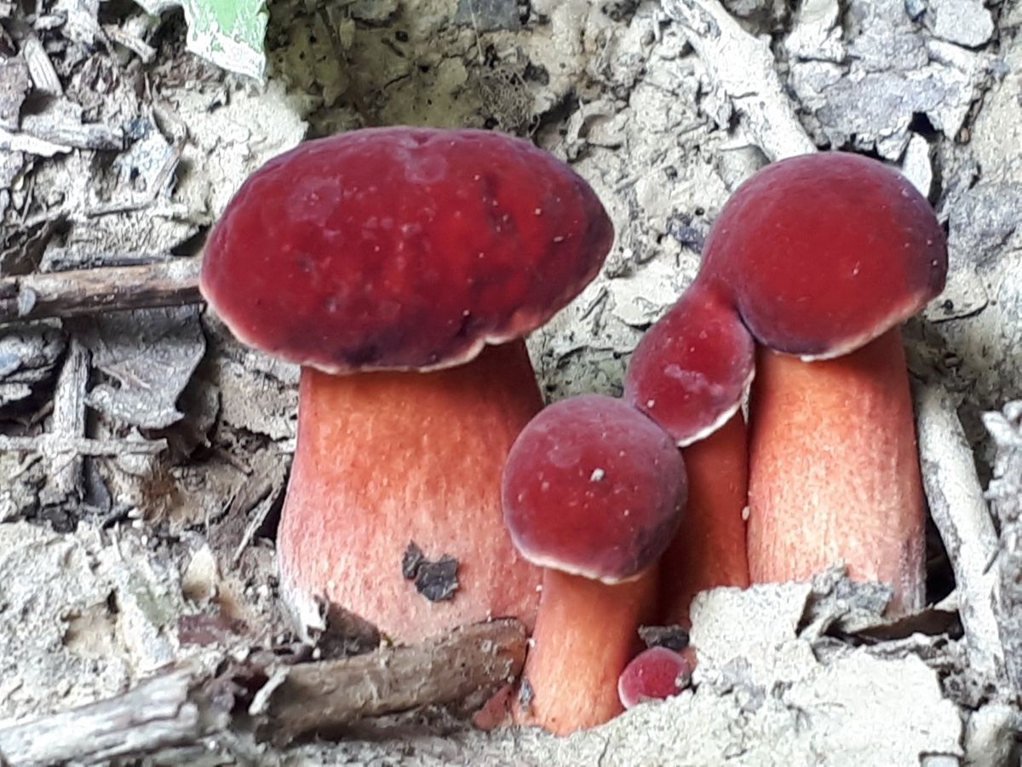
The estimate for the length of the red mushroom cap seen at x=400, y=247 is 2 inches.
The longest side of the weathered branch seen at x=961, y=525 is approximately 2 inches.
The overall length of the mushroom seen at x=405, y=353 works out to 3 inches.
